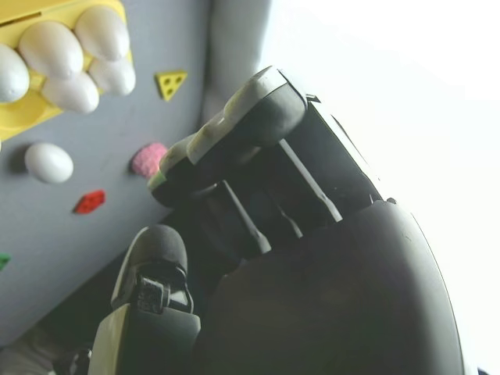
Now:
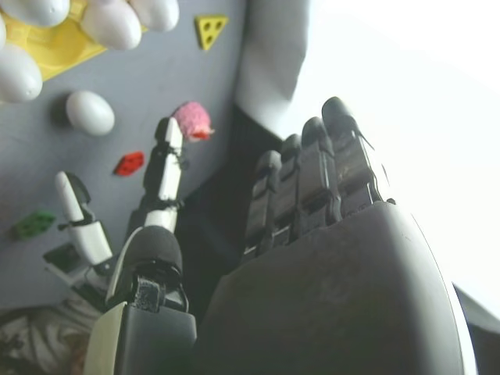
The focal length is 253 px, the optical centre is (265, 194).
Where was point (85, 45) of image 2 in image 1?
[44, 108]
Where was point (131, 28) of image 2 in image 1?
[89, 96]
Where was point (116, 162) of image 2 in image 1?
[76, 202]
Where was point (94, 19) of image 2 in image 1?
[53, 90]
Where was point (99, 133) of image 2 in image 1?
[58, 180]
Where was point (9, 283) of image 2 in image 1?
out of view
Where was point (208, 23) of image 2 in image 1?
[168, 79]
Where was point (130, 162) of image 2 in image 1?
[90, 200]
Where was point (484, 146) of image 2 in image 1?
[414, 186]
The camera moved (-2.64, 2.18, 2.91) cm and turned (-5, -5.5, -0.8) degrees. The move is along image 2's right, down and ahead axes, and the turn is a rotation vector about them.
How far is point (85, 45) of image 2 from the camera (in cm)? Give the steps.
In image 1: (44, 108)
Lens distortion: small
Without the rotation = (44, 108) rotated by (5, 5.5, 0.8) degrees = (79, 87)
Parallax in y = 87 - 45 = 42 px
Pixels from centre = 87 - 194 = -107 px
Depth = (focal length * move down - pixels from centre * move ahead) / parallax = (253 * 2.18 - (-107) * 2.91) / 42 = (551.54 - (-311.37)) / 42 = 862.91 / 42 = 20.5 cm
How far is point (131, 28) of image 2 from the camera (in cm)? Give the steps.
In image 1: (89, 96)
Lens distortion: small
Without the rotation = (89, 96) rotated by (5, 5.5, 0.8) degrees = (119, 74)
Parallax in y = 74 - 28 = 46 px
Pixels from centre = 74 - 194 = -120 px
Depth = (focal length * move down - pixels from centre * move ahead) / parallax = (253 * 2.18 - (-120) * 2.91) / 46 = (551.54 - (-349.2)) / 46 = 900.74 / 46 = 19.6 cm
